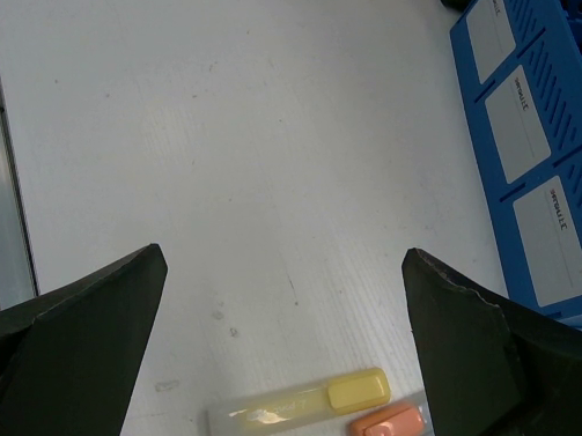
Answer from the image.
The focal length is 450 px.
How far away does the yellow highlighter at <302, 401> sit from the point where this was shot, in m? about 0.286 meters
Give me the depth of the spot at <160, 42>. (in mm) about 380 millimeters
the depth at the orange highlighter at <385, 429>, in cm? about 28.3 centimeters
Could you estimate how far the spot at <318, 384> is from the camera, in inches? about 11.9 inches
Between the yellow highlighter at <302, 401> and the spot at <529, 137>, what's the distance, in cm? about 26.4 centimeters
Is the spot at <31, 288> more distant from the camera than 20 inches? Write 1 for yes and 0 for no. 0
